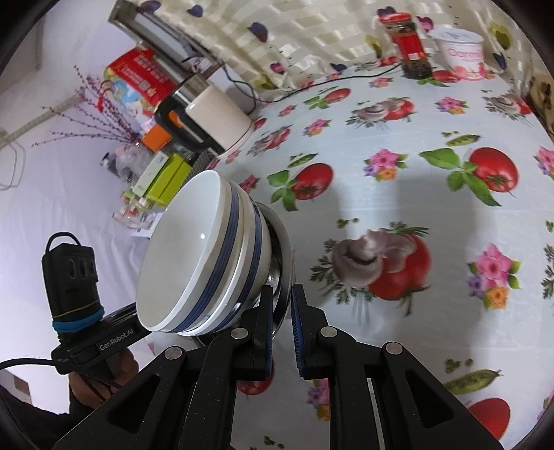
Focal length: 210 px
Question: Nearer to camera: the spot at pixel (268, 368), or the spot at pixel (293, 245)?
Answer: The spot at pixel (268, 368).

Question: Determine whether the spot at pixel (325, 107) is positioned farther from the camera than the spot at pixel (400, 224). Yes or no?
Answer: Yes.

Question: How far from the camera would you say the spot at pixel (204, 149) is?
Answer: 474 mm.

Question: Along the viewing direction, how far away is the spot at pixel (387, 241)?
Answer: 183 mm.

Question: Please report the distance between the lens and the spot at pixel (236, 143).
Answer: 506 mm.

